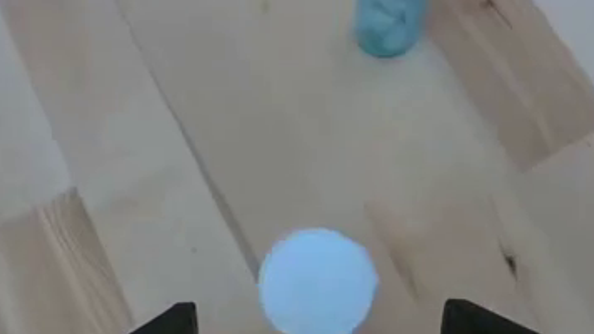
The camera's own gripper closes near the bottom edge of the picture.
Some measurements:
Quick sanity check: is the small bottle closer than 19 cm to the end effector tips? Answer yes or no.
Yes.
